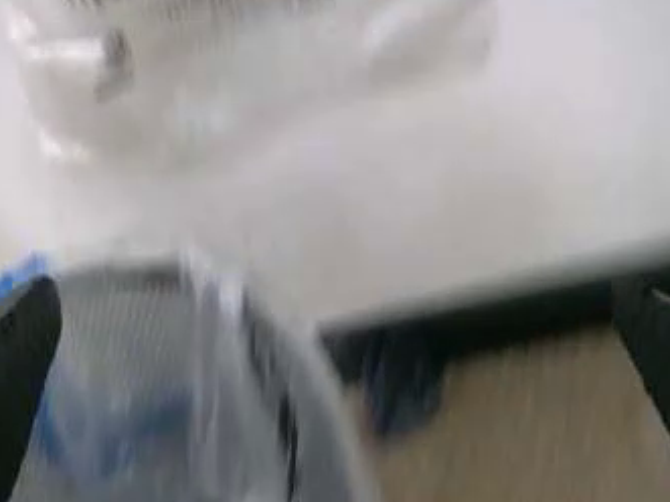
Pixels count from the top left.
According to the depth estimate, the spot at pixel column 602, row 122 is 46.6 cm from the camera.
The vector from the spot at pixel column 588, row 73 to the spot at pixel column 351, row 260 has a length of 18.8 cm.
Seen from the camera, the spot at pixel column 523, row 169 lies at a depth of 48.1 cm.
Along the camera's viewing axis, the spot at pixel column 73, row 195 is 48.0 cm out.
